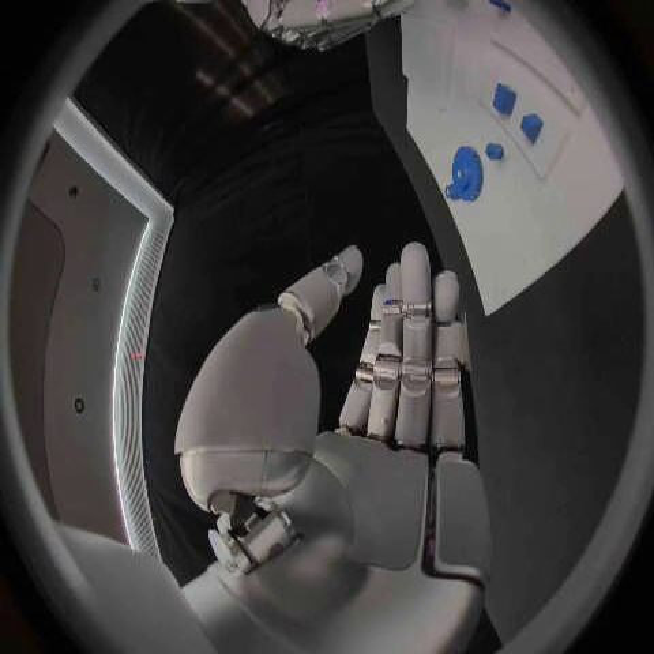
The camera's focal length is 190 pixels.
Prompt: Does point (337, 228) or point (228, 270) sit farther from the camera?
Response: point (228, 270)

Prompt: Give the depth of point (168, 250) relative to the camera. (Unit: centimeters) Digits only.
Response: 120.1

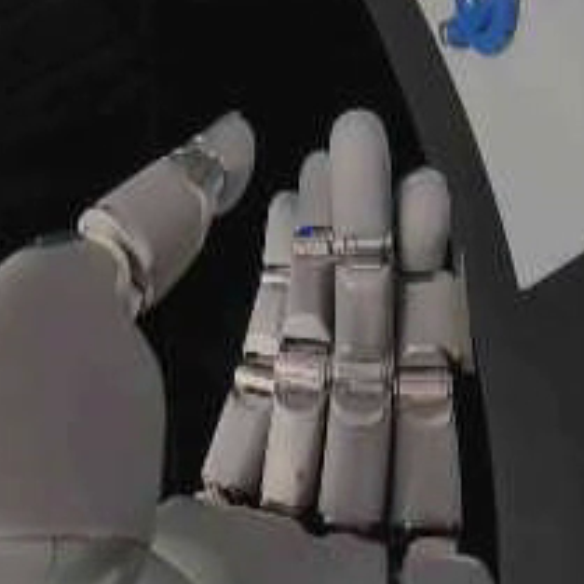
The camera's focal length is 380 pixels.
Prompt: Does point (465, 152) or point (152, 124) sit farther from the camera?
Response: point (152, 124)

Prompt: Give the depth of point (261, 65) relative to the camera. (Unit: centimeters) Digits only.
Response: 75.7

